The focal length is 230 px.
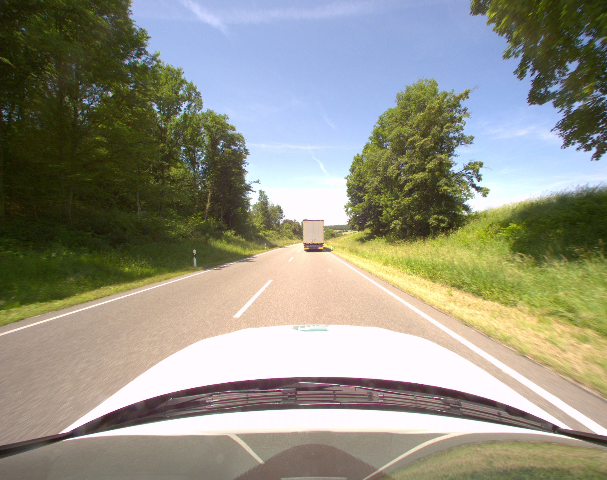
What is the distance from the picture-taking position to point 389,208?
72.4 ft

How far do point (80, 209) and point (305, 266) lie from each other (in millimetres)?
22481

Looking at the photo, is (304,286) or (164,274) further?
(164,274)

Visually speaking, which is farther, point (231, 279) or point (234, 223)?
point (234, 223)

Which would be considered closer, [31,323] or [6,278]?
[31,323]

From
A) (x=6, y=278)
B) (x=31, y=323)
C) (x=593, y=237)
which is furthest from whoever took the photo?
(x=6, y=278)

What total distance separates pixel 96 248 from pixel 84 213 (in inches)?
293

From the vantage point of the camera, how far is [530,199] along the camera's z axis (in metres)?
15.6

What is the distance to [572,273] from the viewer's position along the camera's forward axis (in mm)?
5599

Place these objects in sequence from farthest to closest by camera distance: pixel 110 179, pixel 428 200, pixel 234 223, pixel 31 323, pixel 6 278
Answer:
pixel 234 223 → pixel 428 200 → pixel 110 179 → pixel 6 278 → pixel 31 323

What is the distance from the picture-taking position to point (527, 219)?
10688mm

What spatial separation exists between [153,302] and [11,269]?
21.6 feet

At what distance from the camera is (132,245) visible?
1711 centimetres

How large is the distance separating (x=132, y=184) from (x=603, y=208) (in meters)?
22.7

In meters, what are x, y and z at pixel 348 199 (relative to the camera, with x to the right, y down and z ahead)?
(6.77, -6.46, 37.51)

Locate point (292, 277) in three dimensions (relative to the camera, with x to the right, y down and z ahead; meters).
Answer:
(-0.61, 1.56, 9.21)

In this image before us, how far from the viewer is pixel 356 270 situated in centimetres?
1126

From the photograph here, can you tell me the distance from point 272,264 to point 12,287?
1024 cm

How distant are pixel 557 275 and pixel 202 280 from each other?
1103cm

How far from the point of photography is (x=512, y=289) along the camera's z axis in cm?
534

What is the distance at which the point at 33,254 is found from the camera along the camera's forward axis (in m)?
10.2

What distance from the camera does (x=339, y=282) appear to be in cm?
827

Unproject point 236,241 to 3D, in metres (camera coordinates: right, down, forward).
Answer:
(-11.16, 0.52, 35.72)
